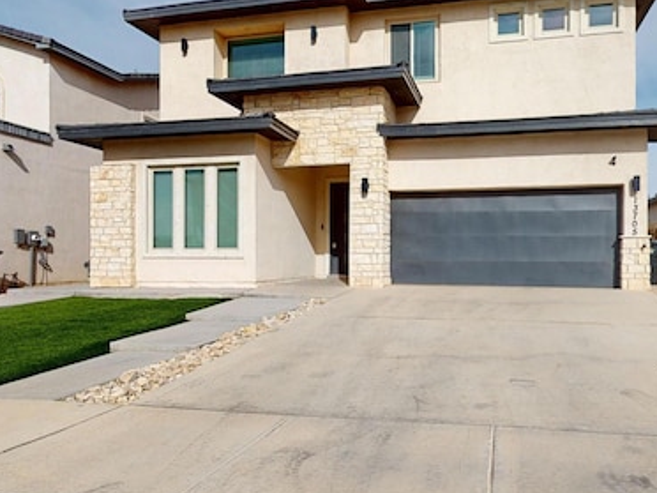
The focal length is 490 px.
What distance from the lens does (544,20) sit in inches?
486

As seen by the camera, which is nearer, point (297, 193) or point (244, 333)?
point (244, 333)

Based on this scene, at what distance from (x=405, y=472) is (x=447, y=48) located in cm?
1246

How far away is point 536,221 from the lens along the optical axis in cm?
1149

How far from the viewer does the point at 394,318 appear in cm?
777

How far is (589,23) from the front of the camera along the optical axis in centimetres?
1199

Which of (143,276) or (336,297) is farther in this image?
(143,276)

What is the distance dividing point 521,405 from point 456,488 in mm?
1588

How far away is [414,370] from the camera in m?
5.16

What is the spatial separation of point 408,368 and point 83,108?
17.7m

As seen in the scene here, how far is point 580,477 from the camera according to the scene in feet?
9.08

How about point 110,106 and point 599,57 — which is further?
point 110,106

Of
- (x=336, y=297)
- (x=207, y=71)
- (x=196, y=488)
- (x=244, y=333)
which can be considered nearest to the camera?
(x=196, y=488)

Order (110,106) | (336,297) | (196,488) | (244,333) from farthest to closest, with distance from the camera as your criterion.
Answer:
1. (110,106)
2. (336,297)
3. (244,333)
4. (196,488)

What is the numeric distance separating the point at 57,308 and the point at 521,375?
29.6ft

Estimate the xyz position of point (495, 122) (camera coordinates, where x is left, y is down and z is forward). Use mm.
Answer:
(-3934, -2889, 11096)

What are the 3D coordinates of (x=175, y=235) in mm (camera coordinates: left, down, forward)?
(3611, -247, 12363)

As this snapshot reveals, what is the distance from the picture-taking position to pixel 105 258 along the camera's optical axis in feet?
42.1

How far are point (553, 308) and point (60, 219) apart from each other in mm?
15719

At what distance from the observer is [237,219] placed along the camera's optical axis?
11.7m

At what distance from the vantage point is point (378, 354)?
5.84 meters

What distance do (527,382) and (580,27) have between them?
11157mm

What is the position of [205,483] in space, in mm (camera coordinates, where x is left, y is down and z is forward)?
(718, 1421, 3018)
